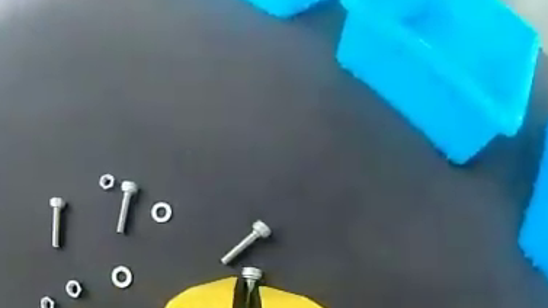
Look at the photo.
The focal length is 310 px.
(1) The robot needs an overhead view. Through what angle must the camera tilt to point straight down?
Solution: 30°.
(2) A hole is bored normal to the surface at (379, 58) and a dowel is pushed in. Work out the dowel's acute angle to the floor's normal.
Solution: 88°.
